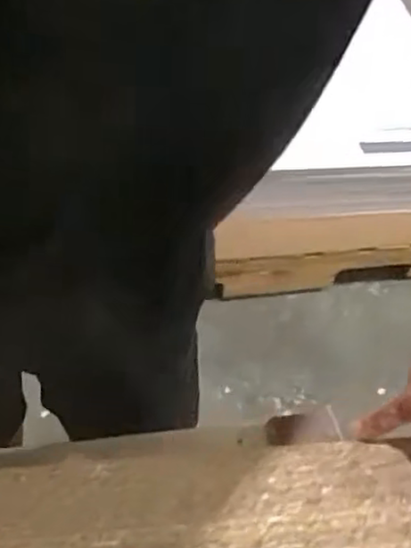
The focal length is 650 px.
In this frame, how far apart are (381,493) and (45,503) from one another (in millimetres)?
294

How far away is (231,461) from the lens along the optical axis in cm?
57.6

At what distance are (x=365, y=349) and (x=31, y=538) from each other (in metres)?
1.452

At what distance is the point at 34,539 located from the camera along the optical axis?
0.502 metres

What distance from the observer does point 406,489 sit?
0.571m

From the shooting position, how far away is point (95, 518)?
524 mm

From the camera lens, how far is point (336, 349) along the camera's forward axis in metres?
1.844

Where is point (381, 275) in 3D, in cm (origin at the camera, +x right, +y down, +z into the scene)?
(45.4, 1.3, 175.3)

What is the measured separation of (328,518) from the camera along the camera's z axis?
1.801 feet

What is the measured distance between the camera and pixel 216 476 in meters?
0.562

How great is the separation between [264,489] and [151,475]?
0.330 feet

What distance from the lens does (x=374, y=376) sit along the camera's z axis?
5.856 feet

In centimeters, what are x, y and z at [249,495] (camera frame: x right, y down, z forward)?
(3.8, 19.3, 54.9)

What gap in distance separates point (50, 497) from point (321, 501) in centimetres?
23.6

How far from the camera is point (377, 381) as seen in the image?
1770 millimetres

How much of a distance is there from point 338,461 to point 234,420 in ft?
3.242

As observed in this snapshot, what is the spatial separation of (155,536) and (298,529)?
0.398 feet

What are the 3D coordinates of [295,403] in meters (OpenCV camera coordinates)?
(0.221, 0.326, 1.601)
